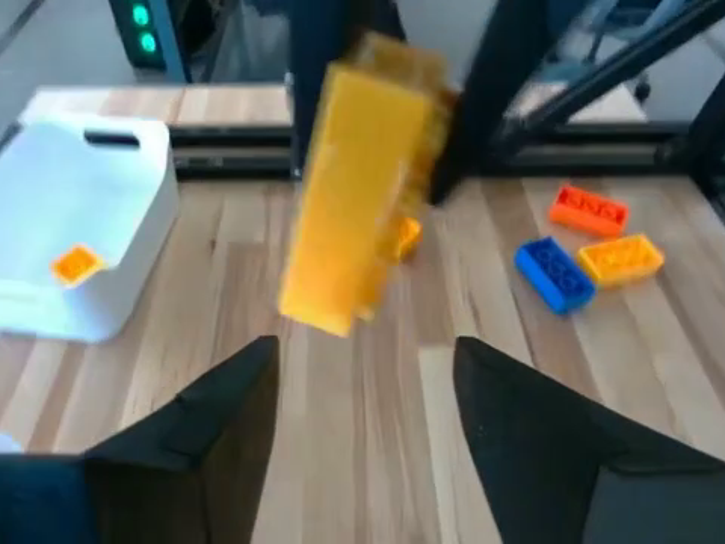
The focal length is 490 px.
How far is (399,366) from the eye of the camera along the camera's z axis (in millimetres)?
379

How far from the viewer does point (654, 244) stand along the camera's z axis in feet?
1.551

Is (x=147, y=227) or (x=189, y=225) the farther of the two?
(x=189, y=225)

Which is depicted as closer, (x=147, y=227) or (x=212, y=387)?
(x=212, y=387)

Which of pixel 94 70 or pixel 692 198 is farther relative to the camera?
pixel 94 70

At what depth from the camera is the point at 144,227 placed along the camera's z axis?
1.311ft

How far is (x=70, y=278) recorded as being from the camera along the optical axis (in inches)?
15.09

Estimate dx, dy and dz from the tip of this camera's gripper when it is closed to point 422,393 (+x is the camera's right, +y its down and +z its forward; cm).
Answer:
(4.1, 7.0, 25.5)

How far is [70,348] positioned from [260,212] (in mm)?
208

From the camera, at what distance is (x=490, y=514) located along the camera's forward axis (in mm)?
313

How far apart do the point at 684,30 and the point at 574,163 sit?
0.473 feet

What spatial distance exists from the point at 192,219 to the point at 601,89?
1.306ft

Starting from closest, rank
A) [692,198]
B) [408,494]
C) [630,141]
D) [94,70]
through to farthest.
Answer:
[408,494]
[692,198]
[630,141]
[94,70]

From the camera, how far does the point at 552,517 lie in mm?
71

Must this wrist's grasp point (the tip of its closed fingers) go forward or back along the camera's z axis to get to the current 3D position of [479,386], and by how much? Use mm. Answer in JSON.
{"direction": "back", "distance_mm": 17}

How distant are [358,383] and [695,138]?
16.75 inches

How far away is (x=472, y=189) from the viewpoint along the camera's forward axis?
51.4 centimetres

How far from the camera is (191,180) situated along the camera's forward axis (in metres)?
0.507

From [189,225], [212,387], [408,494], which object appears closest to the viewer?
[212,387]

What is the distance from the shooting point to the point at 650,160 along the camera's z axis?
0.532 m

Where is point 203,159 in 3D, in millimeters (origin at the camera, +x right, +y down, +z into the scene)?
(-170, -120, 511)

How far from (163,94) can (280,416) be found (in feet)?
1.530

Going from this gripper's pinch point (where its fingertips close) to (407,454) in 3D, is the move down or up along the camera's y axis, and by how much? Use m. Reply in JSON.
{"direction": "down", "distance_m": 0.104}

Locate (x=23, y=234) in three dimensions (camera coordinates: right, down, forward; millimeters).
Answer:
(-305, -33, 418)

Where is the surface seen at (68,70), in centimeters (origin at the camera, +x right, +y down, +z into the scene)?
(-140.0, -96.1, 223.1)

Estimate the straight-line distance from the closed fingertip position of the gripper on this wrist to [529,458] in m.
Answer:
0.041

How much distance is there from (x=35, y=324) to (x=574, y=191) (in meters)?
0.487
